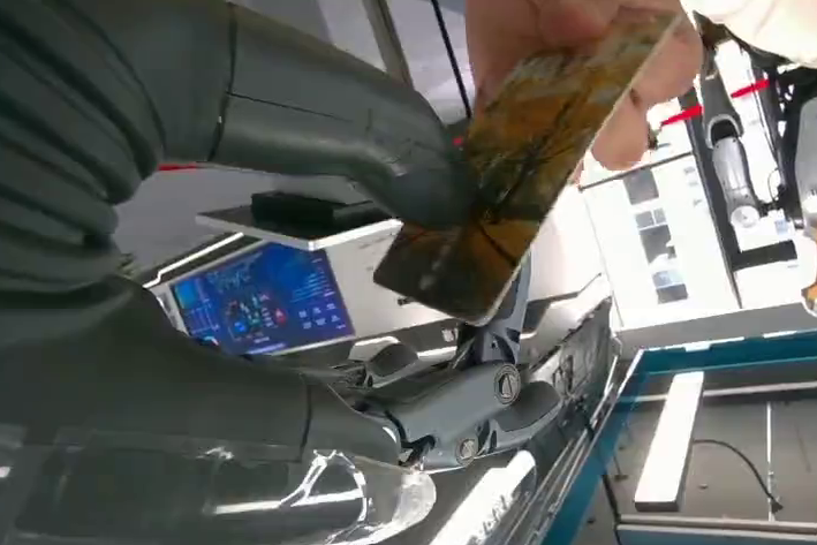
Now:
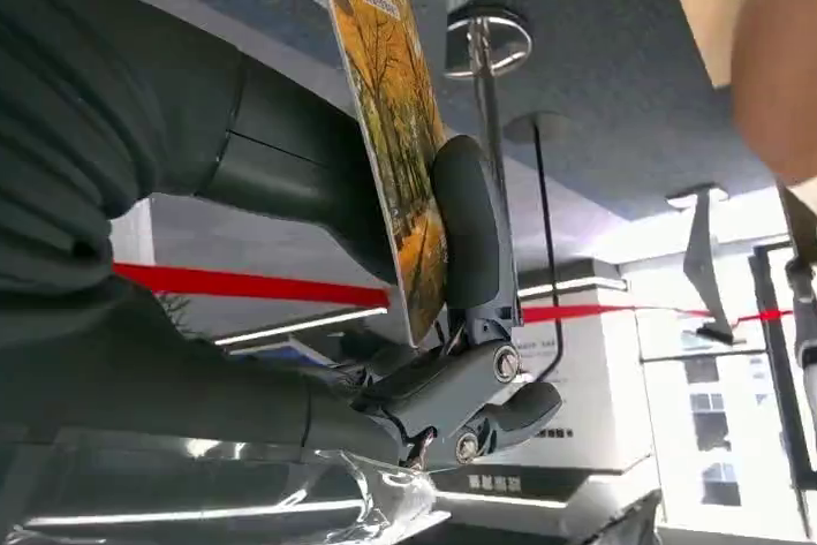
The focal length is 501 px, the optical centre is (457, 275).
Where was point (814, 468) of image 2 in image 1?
[741, 248]
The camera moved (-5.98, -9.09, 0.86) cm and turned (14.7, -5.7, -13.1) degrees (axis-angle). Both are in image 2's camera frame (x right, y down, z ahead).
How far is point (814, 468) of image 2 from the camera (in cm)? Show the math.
Same point in image 1: (741, 248)
Lens distortion: small
Without the rotation = (741, 248) rotated by (-14.7, 5.7, 13.1) degrees = (807, 459)
Disparity in y = 459 - 468 = -9 px, too small to triangulate
Estimated depth ≈ 502.9 cm
